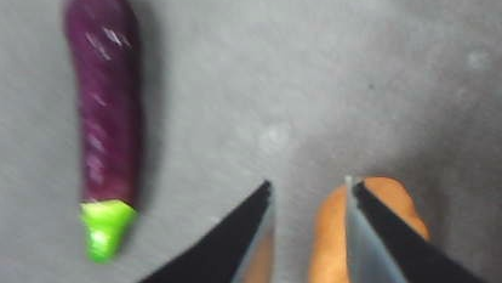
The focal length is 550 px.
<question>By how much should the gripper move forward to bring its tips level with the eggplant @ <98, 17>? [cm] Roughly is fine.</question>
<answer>Close to 21 cm.</answer>
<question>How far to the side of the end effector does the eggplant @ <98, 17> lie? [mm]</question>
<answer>About 131 mm left.</answer>
